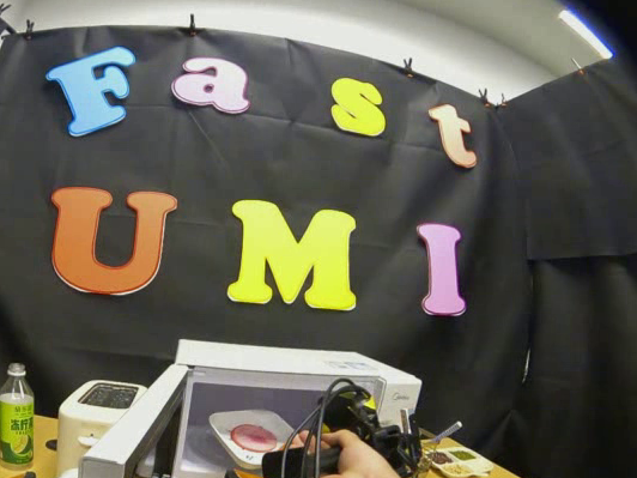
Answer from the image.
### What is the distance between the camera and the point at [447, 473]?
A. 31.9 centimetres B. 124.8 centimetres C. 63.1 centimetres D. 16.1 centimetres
C

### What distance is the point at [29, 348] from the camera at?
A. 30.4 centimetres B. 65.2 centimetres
B

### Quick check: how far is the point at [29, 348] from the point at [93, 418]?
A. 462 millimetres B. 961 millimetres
A

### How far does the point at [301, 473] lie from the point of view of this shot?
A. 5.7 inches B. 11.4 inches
B

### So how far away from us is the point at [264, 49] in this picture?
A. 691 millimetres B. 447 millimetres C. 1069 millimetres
C

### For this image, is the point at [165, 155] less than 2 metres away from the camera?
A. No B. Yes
B

